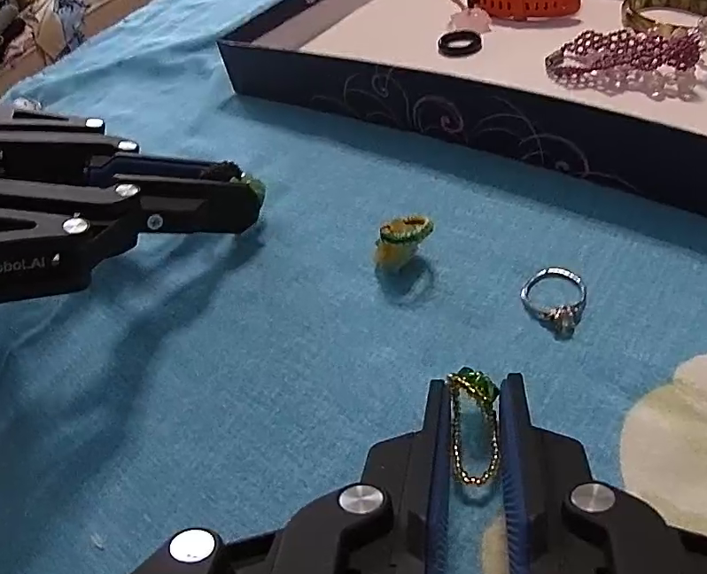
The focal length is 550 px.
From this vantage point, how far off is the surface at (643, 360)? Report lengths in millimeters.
approx. 127 millimeters
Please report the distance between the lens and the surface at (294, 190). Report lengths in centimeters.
approx. 21.2 centimeters
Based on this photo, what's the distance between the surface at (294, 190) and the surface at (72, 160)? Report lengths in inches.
approx. 3.6 inches
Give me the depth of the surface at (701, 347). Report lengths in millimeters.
approx. 123 millimeters
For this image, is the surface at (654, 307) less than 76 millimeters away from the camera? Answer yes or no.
no
